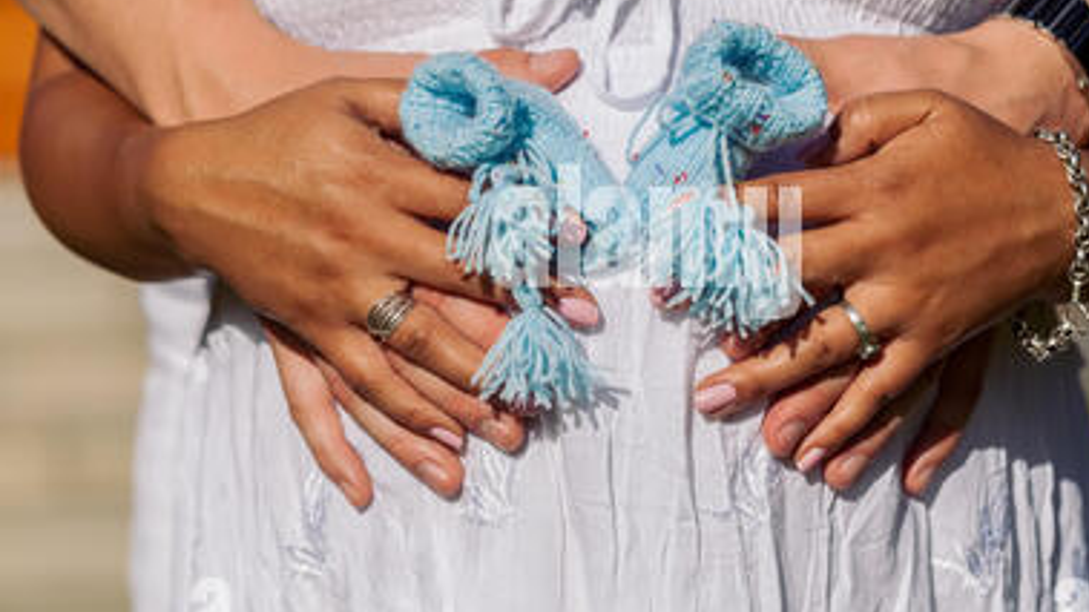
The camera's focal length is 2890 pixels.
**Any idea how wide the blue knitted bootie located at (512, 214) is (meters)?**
0.059 m

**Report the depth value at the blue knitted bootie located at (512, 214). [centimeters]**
98.8 cm

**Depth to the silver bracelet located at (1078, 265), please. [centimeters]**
106.2 cm

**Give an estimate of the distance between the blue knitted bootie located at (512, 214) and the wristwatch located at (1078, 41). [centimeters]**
23.6 cm

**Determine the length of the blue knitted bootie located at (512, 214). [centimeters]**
12.4 cm

